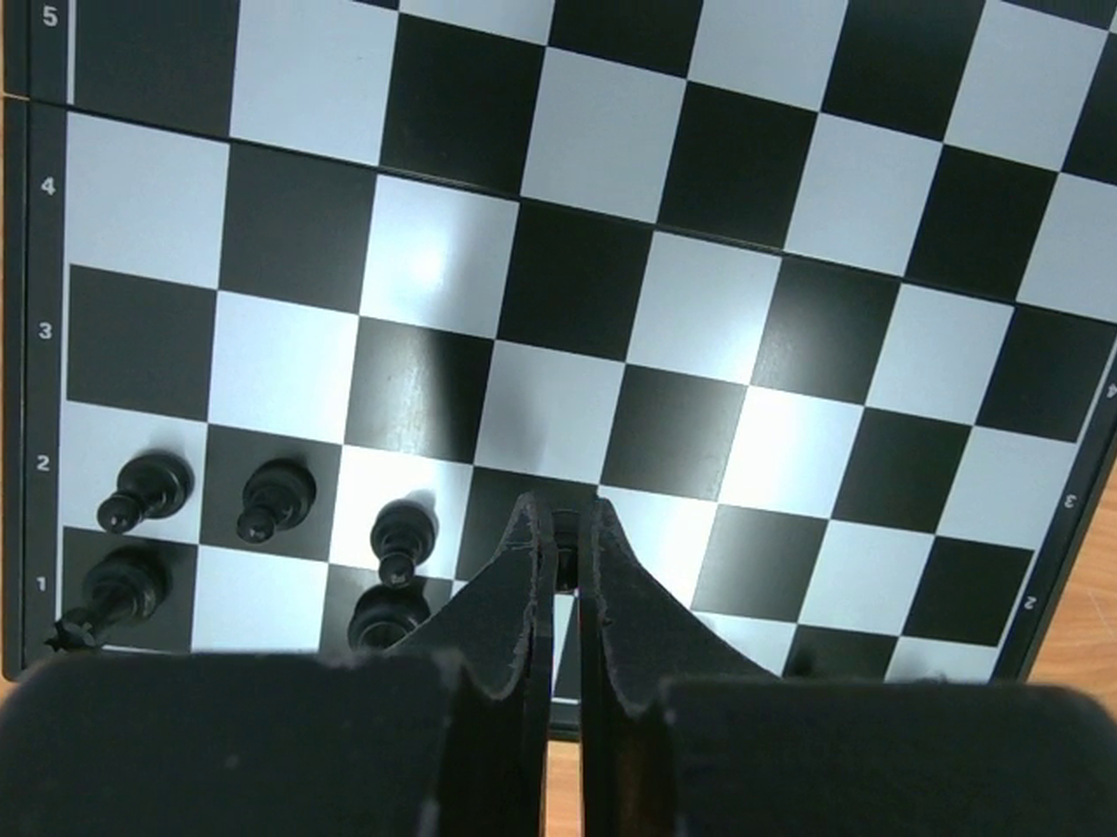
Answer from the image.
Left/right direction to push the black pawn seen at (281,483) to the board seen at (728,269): right.
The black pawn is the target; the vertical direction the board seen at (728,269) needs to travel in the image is down.
